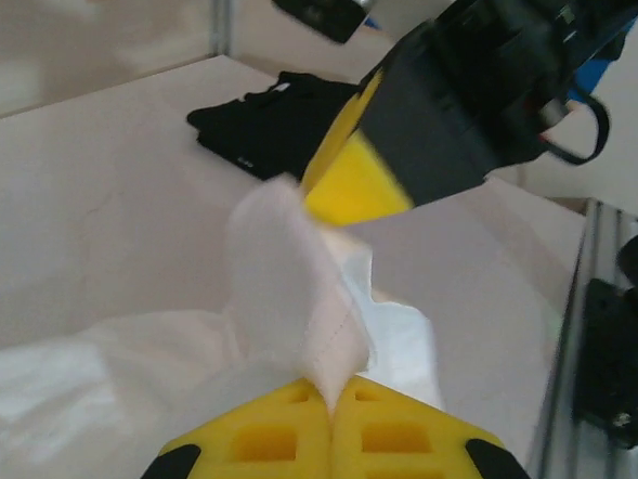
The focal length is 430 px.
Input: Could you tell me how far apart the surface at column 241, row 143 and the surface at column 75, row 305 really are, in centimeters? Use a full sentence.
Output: The surface at column 75, row 305 lies at a distance from the surface at column 241, row 143 of about 26.9 cm.
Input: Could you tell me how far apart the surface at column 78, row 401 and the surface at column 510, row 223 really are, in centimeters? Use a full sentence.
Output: The surface at column 510, row 223 lies at a distance from the surface at column 78, row 401 of about 51.6 cm.
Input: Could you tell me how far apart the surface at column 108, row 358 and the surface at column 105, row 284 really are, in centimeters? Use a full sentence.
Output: The surface at column 105, row 284 lies at a distance from the surface at column 108, row 358 of about 10.4 cm.
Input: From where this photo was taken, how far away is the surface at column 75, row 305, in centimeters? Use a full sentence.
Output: Along the camera's viewing axis, the surface at column 75, row 305 is 36.5 cm out.
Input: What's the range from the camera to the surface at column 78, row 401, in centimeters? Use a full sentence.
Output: The depth of the surface at column 78, row 401 is 28.7 cm.
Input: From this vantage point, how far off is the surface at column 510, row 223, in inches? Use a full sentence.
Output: The range from the camera to the surface at column 510, row 223 is 22.1 in.
